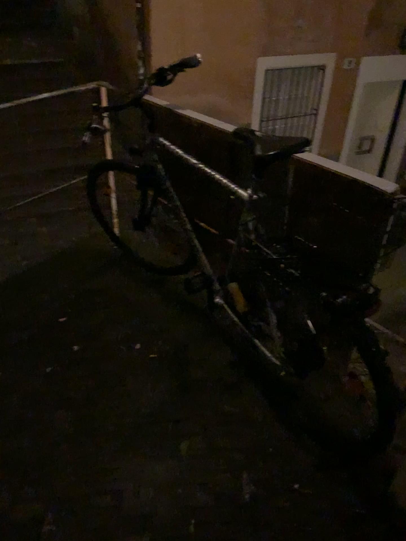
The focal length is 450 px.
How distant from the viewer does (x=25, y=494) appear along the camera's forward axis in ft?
4.68

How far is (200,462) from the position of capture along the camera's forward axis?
1.54 m

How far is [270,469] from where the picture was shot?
153 cm

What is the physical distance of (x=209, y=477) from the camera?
1499 millimetres

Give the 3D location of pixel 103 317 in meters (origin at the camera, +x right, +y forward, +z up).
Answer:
(-0.47, 2.16, -0.25)

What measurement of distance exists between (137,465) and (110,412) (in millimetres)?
253

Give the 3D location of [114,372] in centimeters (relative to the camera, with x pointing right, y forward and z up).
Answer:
(-37, 187, -45)

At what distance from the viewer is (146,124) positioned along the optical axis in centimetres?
178

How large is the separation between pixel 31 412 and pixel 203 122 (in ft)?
4.34

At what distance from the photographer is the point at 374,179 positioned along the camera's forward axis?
1.35 metres

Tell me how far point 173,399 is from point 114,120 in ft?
3.89

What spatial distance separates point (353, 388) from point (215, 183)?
1.01 metres

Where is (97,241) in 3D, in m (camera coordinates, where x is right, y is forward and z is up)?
(-0.64, 2.73, 0.14)

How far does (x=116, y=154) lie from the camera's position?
6.72 feet

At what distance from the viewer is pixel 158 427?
1.66 m

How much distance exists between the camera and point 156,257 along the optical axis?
2.44 m
